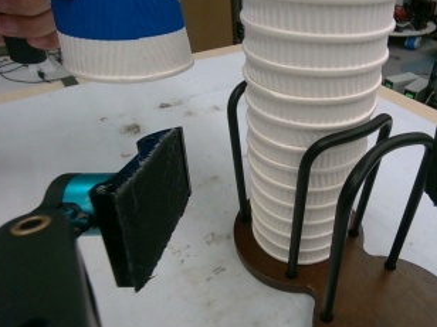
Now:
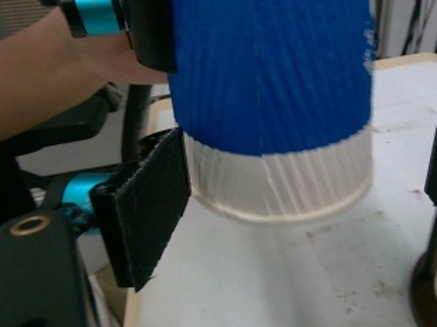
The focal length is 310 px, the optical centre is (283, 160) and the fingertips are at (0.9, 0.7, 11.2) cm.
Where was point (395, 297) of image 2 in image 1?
[223, 242]
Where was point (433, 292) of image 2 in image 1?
[251, 230]
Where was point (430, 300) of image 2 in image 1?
[249, 237]
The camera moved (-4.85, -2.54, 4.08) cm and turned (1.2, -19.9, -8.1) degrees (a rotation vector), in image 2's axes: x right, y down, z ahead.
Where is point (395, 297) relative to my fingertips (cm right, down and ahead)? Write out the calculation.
Same point in image 1: (223, 242)
Lens distortion: small
Corrected for the turn = (223, 242) rotated by (-1.2, 19.9, 8.1) degrees = (320, 246)
Shift in x = 320 - 395 = -75 px
Pixels from centre = 320 - 283 = 37 px
Depth = (focal length * move right - pixels from centre * move ahead) / shift = (310 * (-4.85) - 37 * 4.08) / (-75) = (-1503.5 - 150.96) / (-75) = -1654.46 / (-75) = 22.1 cm
Right of the camera ≈ 8.0 cm
Down from the camera ≈ 9.9 cm
From the fingertips = (right, down, depth) - fingertips = (8.0, 9.9, 22.1) - (0.9, 0.7, 11.2) = (7.1, 9.2, 10.9) cm
Is that point where the fingertips would close? no
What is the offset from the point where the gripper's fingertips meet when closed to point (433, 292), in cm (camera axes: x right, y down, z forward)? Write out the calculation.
Same point in image 1: (251, 230)
Lens distortion: small
Corrected for the turn = (251, 230) rotated by (-1.2, 19.9, 8.1) degrees = (350, 241)
Shift in x = 350 - 433 = -83 px
Pixels from centre = 350 - 283 = 67 px
Depth = (focal length * move right - pixels from centre * move ahead) / shift = (310 * (-4.85) - 67 * 4.08) / (-83) = (-1503.5 - 273.36) / (-83) = -1776.86 / (-83) = 21.4 cm
Right of the camera ≈ 10.4 cm
Down from the camera ≈ 9.2 cm
From the fingertips = (right, down, depth) - fingertips = (10.4, 9.2, 21.4) - (0.9, 0.7, 11.2) = (9.5, 8.5, 10.2) cm
Is that point where the fingertips would close? no
